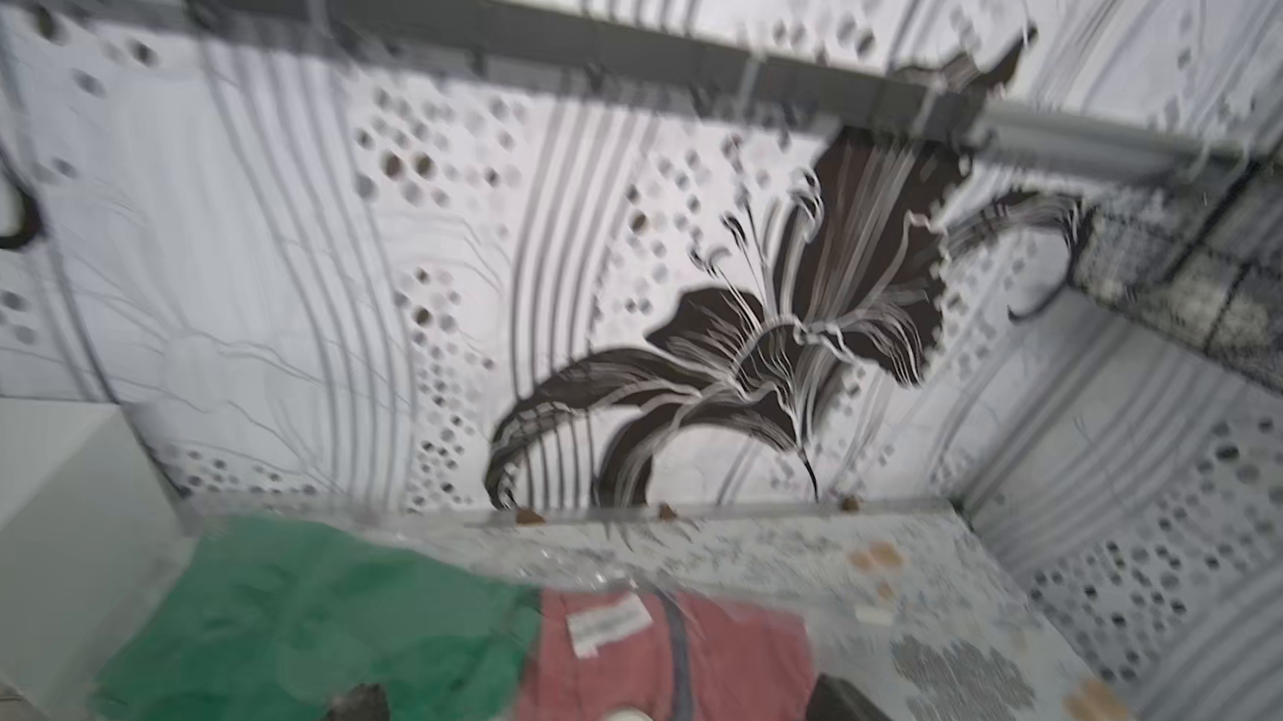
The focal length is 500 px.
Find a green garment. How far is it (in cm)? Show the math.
Location: (298, 612)
Edge pixels: (160, 607), (500, 710)
Apparent size = sqrt((500 - 160)^2 + (710 - 607)^2) = 355 px
True size: about 29.3 cm
Distance from the camera = focal length * true size / apparent size = 500 * 29.3 / 355 = 41.3 cm
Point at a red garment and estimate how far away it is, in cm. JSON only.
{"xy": [742, 646], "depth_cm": 45.2}
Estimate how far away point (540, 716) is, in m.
0.392
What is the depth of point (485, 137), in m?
0.365
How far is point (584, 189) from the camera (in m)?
0.398
